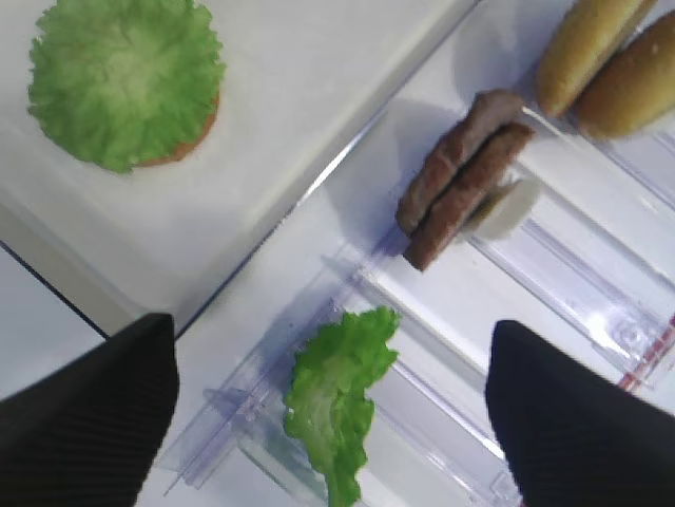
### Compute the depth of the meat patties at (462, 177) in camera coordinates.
227 mm

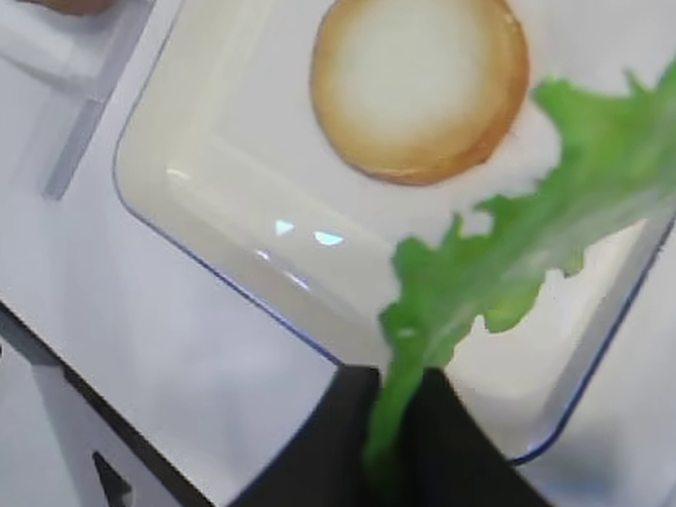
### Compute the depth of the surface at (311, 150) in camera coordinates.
363 mm

